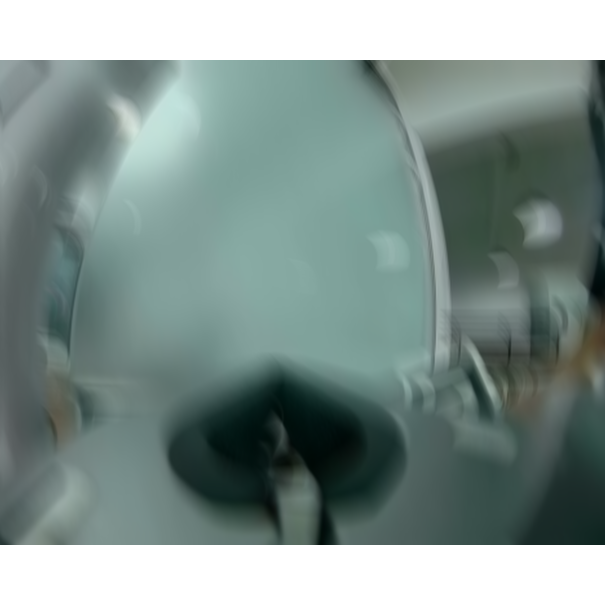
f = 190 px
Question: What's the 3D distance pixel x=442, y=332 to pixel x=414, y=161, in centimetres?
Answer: 69.4 centimeters

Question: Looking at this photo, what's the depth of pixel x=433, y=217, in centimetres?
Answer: 64.5 centimeters

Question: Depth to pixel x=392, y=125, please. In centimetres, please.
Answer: 58.9 centimeters

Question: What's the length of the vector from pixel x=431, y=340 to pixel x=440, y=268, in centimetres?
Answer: 25.4 centimeters

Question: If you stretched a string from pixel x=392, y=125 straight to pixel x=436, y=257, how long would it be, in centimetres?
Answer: 57.7 centimeters

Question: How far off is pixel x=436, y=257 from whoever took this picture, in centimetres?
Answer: 63.1 centimeters

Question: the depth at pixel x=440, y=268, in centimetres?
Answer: 63.5 centimeters

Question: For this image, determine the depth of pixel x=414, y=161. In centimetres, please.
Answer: 65.1 centimeters

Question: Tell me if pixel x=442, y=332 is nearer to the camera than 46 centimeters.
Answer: No

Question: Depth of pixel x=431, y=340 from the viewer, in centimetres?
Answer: 60.8 centimeters

